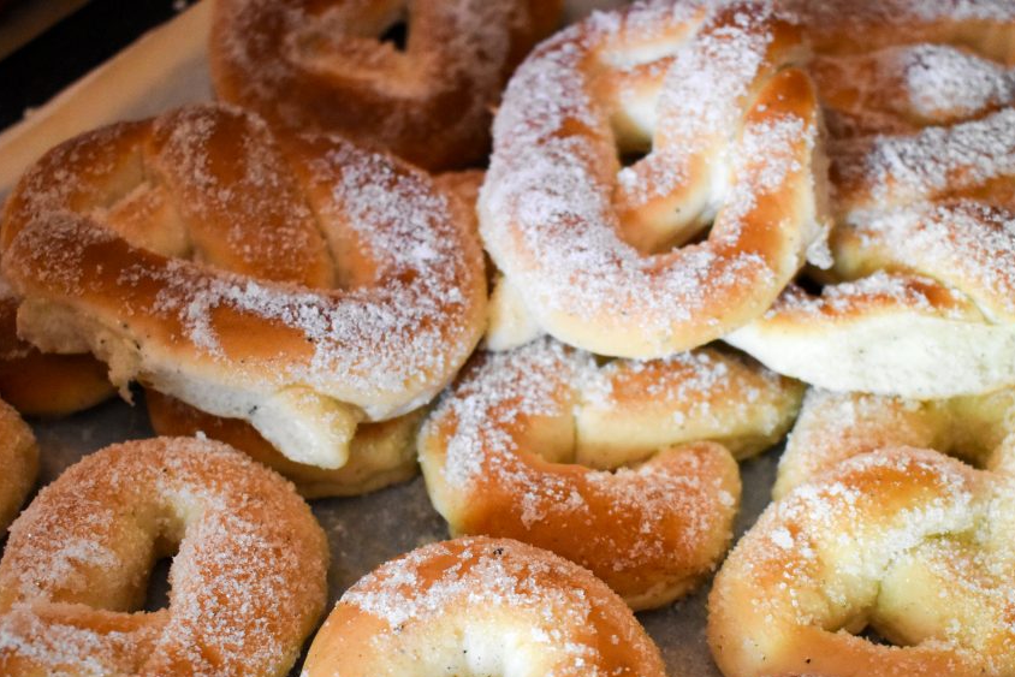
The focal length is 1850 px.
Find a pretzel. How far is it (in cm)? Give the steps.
Pixel: (248, 279)
Opposite edges: (5, 214), (476, 331)
Size in the image = sqrt((476 - 5)^2 + (331 - 214)^2) = 485 px
Actual size: about 12.0 cm
Depth = focal length * actual size / size in the image = 1850 * 12.0 / 485 = 45.8 cm
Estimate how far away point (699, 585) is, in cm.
45.0
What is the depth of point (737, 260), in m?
0.444
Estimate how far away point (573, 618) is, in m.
0.404
